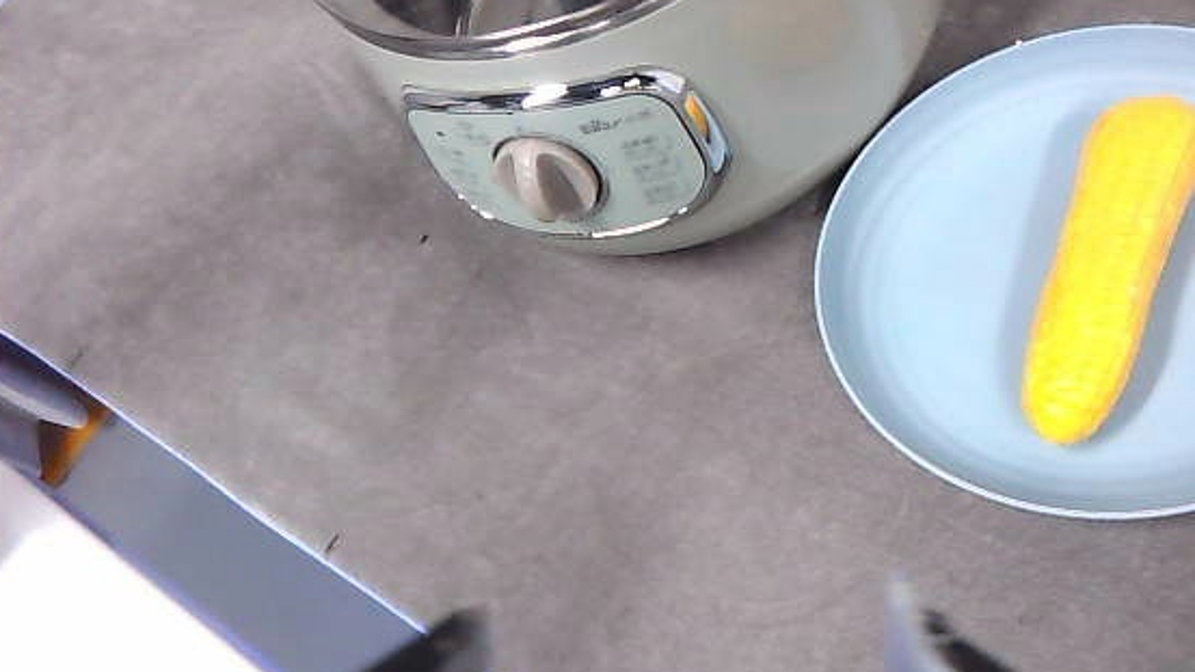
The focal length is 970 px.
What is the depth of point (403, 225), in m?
0.493
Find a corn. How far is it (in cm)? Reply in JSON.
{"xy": [1144, 156], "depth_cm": 33.8}
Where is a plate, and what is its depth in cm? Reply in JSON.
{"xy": [943, 225], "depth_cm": 39.1}
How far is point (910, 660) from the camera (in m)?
0.120
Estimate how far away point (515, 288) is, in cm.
45.4
